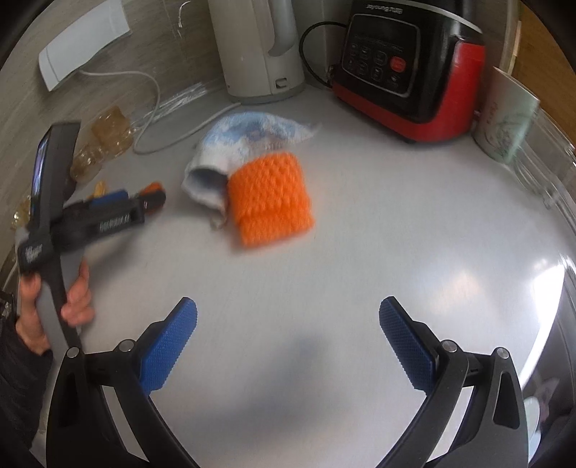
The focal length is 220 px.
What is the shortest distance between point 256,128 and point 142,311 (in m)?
0.217

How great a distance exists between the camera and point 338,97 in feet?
1.032

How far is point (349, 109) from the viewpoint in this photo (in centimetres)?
29.2

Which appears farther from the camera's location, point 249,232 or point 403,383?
point 249,232

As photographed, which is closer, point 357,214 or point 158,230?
point 357,214

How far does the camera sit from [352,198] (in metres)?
0.203

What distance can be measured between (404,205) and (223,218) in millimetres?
172

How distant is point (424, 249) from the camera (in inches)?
6.61

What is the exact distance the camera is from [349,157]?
23.3cm

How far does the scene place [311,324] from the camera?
15.2 cm

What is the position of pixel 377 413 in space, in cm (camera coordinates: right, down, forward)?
(6.4, 12.4, 10.9)

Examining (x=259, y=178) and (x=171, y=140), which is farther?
(x=171, y=140)

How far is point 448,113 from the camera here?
0.186m

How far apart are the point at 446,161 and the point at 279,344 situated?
0.926ft

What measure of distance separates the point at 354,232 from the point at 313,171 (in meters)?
0.082

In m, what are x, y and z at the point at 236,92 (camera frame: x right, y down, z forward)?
(-0.088, -0.252, 0.320)

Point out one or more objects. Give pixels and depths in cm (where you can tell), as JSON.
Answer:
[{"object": "orange net", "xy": [270, 198]}, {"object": "cloth", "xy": [248, 137], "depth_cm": 22.2}, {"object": "paper cup", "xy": [504, 119]}]

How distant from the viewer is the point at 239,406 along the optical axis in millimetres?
124
